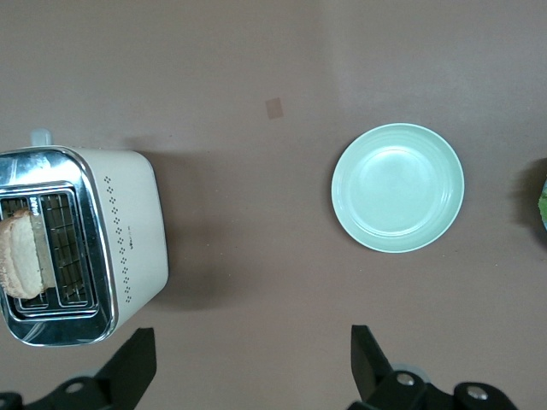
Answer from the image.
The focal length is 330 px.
**If someone said the camera shows the toaster on the gripper's left, would you agree or disagree?**
agree

**Which sideways direction, right or left, would not bring the gripper nearer to the toaster as the camera sees it?**
right

